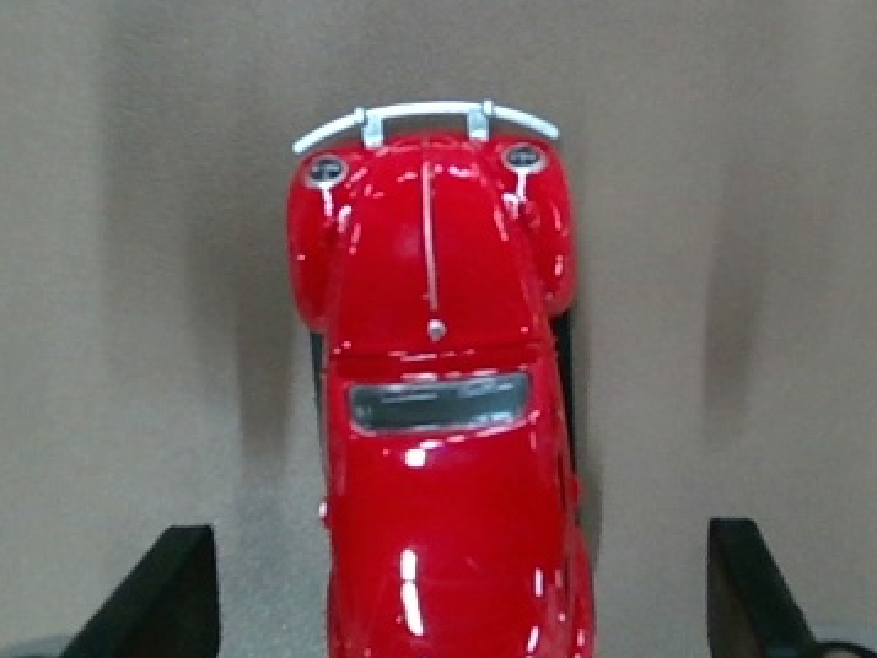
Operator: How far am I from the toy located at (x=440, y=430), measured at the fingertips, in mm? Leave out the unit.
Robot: 34
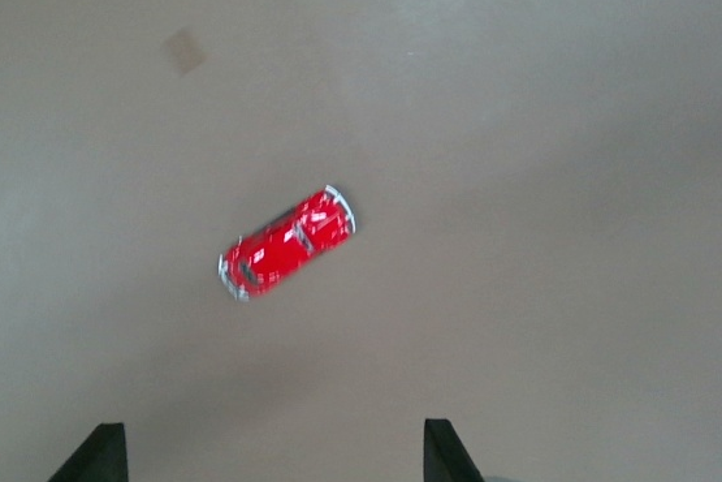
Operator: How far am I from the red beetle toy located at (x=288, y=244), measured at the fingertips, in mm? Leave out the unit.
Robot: 244
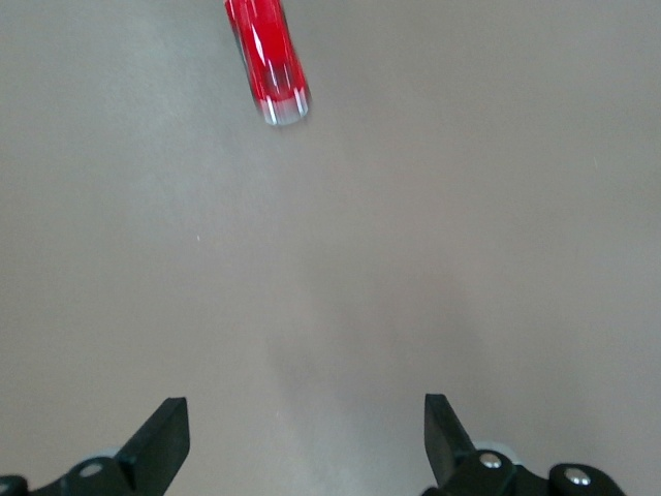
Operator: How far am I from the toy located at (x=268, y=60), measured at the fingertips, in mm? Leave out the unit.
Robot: 278
